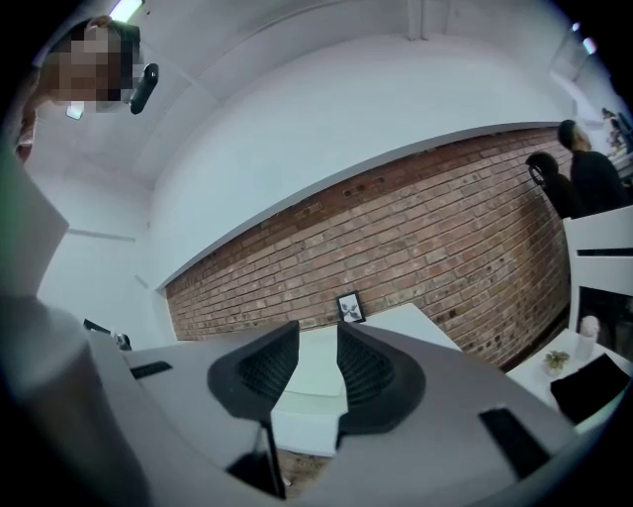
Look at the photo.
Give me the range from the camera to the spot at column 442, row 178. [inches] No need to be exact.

24in

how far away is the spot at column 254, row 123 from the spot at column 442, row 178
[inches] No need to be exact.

50in

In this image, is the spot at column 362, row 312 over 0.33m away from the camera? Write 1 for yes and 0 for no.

1

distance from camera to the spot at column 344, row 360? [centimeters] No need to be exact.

9cm

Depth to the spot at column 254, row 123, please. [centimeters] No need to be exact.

86cm

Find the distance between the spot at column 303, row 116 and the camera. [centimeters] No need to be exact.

73cm

